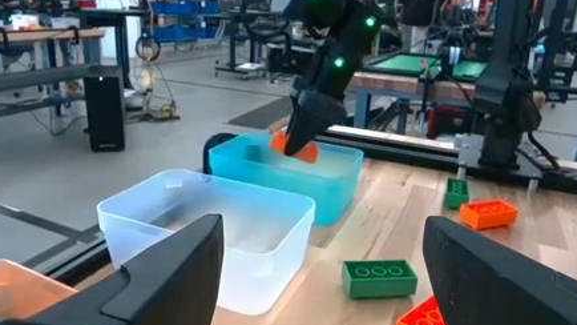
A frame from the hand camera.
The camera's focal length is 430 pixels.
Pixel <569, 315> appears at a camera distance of 6.2cm.
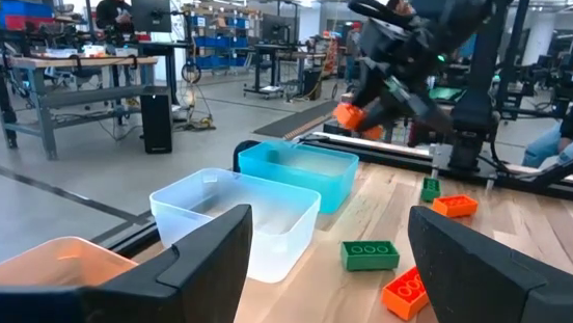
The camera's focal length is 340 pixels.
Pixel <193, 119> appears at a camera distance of 403.5cm.
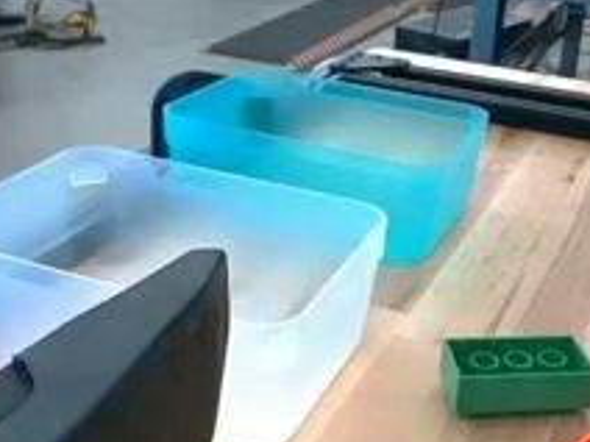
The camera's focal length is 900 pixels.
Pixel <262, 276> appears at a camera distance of 50.0cm.
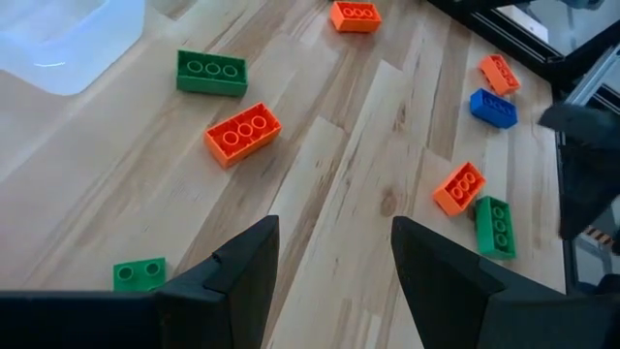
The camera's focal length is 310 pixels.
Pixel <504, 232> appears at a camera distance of 34.3cm.
